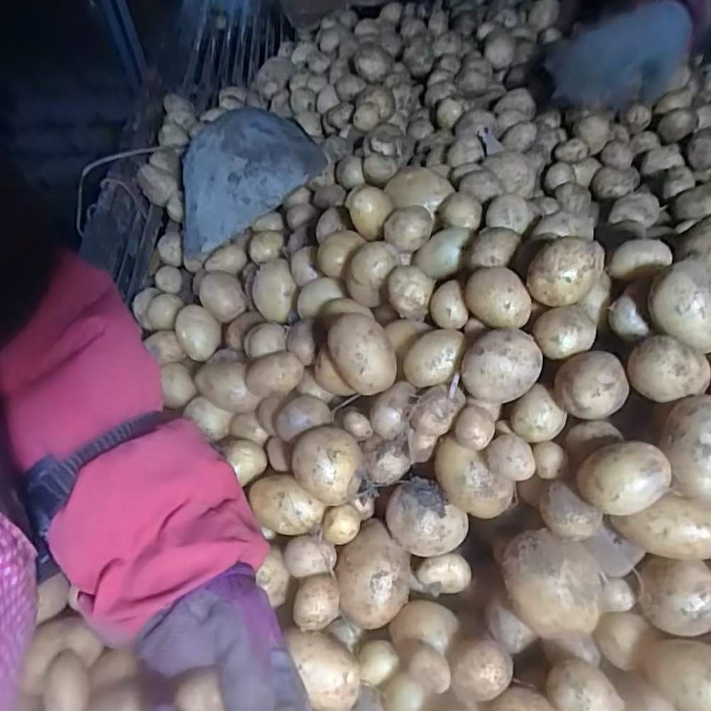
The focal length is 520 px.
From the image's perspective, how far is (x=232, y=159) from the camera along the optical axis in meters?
0.617

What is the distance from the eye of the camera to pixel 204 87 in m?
1.079

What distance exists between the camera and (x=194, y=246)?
0.605 m

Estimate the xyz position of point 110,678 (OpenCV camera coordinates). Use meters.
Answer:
(-0.169, 0.222, 0.335)

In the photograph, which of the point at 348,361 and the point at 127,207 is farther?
the point at 127,207

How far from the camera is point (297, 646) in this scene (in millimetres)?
324

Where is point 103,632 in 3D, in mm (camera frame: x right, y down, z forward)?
(-149, 165, 291)

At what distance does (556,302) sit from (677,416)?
0.325 ft

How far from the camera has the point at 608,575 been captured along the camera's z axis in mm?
309

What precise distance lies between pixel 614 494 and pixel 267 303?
336 millimetres

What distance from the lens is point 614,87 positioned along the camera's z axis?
0.653 meters

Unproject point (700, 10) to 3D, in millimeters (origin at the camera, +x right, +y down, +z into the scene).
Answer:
(400, -397, 639)

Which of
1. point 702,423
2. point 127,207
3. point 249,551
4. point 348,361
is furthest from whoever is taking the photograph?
point 127,207

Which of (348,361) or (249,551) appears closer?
(249,551)

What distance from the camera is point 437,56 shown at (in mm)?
813

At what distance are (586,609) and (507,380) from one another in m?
0.141

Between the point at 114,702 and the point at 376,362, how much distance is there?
0.280 m

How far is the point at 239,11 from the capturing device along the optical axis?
1311 millimetres

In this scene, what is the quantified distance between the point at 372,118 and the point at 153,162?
1.198 feet

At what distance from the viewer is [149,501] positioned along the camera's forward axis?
303mm

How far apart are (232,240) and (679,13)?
0.549 metres

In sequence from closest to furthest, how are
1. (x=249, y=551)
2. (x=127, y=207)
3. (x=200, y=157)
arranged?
(x=249, y=551), (x=200, y=157), (x=127, y=207)

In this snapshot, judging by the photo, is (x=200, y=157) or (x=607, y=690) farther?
(x=200, y=157)
